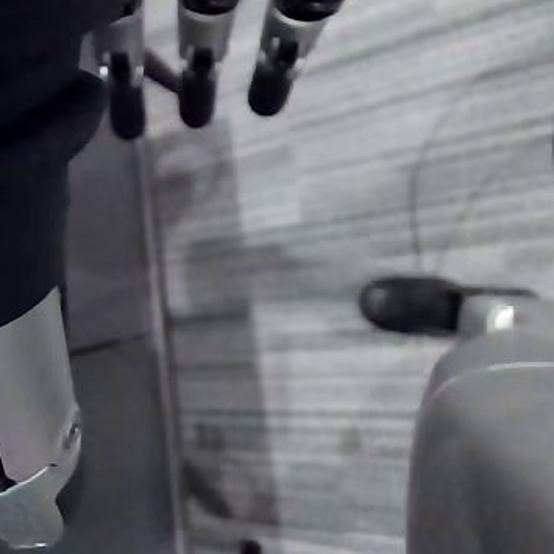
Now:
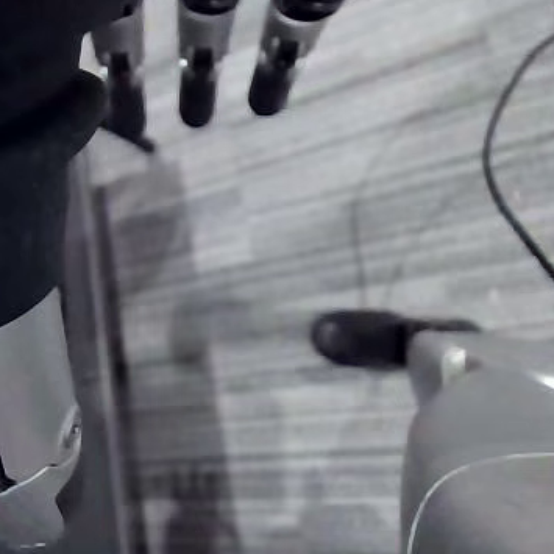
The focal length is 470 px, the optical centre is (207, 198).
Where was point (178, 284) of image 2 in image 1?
[224, 244]
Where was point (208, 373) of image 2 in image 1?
[251, 332]
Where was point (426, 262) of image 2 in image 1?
[488, 230]
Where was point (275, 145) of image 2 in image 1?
[332, 102]
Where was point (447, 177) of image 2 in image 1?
[518, 141]
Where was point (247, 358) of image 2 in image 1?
[291, 317]
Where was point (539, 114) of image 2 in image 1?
out of view
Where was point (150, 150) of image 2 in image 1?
hidden
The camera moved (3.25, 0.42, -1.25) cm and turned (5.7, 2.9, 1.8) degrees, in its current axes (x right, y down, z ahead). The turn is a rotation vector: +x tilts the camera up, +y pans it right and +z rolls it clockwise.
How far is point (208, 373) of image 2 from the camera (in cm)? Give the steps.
In image 1: (251, 332)
Lens distortion: small
With the camera's turn undone = (251, 332) rotated by (-5.7, -2.9, -1.8) degrees = (233, 382)
Shift in x = 233 - 208 = 25 px
Pixels from centre = 233 - 207 = 26 px
Depth = (focal length * move right - pixels from centre * move ahead) / shift = (470 * 3.25 - 26 * (-1.25)) / 25 = (1527.5 - (-32.5)) / 25 = 1560 / 25 = 62.4 cm
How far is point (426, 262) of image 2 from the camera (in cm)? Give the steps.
In image 1: (488, 230)
Lens distortion: small
With the camera's turn undone = (488, 230) rotated by (-5.7, -2.9, -1.8) degrees = (461, 267)
Shift in x = 461 - 426 = 35 px
Pixels from centre = 461 - 207 = 254 px
Depth = (focal length * move right - pixels from centre * move ahead) / shift = (470 * 3.25 - 254 * (-1.25)) / 35 = (1527.5 - (-317.5)) / 35 = 1845 / 35 = 52.7 cm
